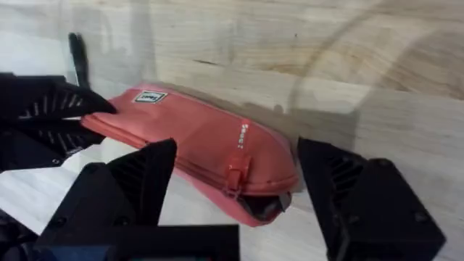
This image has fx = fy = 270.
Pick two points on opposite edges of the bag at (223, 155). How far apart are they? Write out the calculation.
True size: about 21.5 cm
Endpoints: (123, 94), (290, 196)
Size in the image = sqrt((290 - 123)^2 + (196 - 94)^2) = 196 px
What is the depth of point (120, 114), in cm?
26.5
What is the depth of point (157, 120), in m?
0.248
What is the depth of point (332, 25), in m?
0.224
